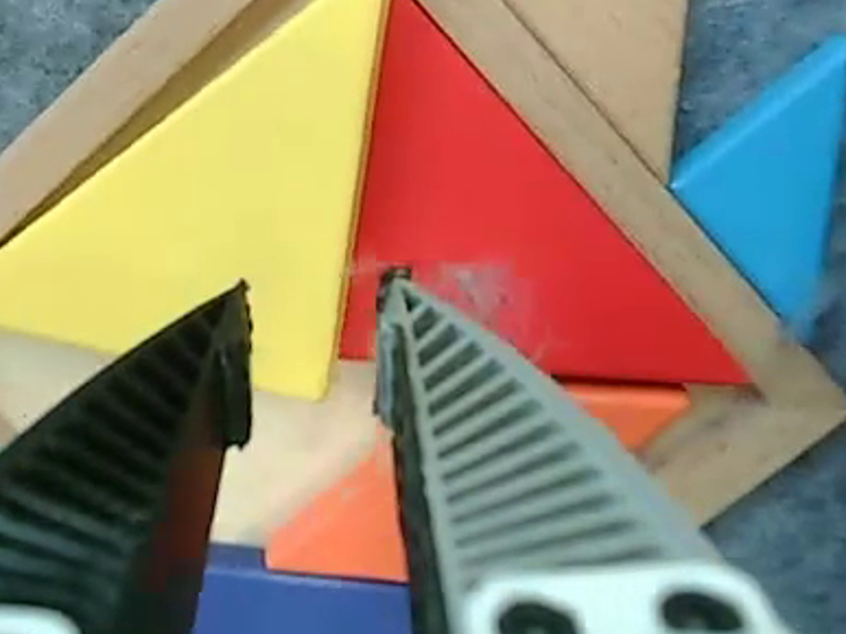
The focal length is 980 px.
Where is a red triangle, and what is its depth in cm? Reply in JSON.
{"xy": [468, 204], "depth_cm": 15.2}
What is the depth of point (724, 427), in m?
0.16
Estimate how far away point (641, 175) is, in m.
0.15
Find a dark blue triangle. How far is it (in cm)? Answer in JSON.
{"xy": [285, 632], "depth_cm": 17.0}
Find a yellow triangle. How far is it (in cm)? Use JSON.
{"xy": [241, 189], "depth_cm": 15.4}
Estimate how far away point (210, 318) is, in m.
0.12
